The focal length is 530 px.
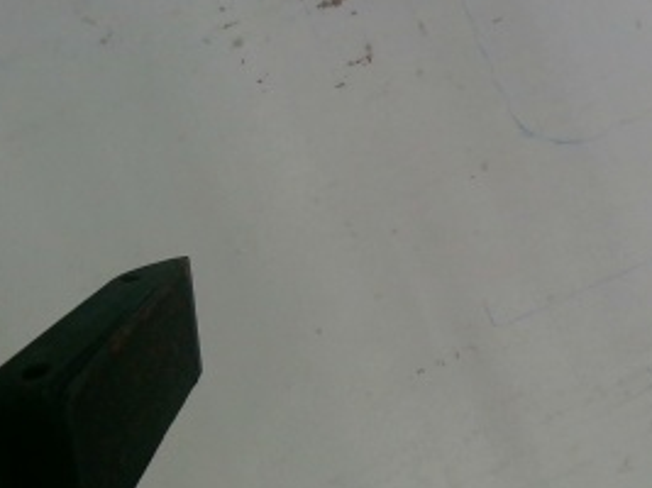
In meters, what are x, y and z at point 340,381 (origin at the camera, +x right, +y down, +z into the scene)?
(0.008, 0.073, 0.280)

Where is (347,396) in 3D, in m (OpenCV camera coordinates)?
(0.012, 0.081, 0.280)

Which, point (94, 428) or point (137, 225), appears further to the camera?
point (137, 225)

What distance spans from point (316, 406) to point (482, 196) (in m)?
0.141

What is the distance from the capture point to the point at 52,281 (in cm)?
29.4

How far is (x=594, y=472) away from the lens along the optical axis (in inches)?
10.62

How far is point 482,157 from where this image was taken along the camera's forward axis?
0.271 meters

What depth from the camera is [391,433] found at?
0.278 meters

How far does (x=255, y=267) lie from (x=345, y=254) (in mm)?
48

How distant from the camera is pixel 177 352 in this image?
0.090 meters

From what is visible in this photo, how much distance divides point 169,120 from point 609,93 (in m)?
0.231

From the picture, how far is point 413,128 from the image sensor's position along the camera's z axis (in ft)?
0.899

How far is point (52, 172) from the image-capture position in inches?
11.52

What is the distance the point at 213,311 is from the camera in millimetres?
286

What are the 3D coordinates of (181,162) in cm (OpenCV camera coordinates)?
(-7.4, -4.3, 28.6)

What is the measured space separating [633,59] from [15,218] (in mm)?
335

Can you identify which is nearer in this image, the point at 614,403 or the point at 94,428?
the point at 94,428

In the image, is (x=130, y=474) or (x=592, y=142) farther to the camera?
(x=592, y=142)

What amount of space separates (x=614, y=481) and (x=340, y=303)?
0.579 feet

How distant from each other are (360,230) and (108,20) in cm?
17.0

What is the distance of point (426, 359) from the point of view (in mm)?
276
